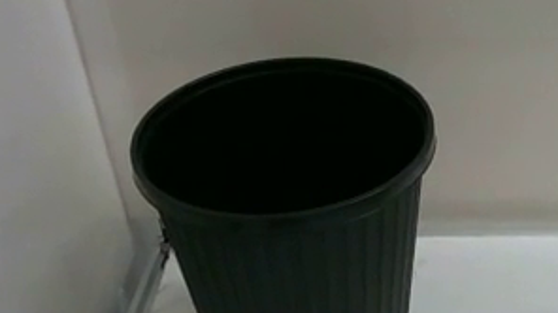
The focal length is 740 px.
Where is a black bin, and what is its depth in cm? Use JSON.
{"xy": [279, 168], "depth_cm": 71.2}
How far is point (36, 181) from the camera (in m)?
0.697
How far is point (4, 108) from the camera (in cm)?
63.6
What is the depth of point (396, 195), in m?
0.525
